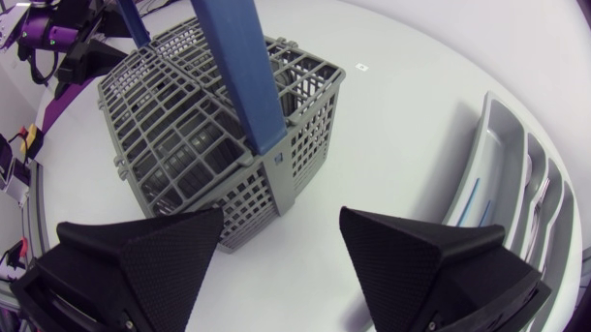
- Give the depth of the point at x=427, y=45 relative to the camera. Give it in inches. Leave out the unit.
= 14.4
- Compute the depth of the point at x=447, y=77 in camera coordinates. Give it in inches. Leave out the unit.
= 12.3
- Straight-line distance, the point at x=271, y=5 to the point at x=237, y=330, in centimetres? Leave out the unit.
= 66.3
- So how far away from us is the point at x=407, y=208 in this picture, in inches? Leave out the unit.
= 8.2
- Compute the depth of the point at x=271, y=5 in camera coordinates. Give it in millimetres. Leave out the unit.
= 472
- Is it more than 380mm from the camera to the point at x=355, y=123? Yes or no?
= No.
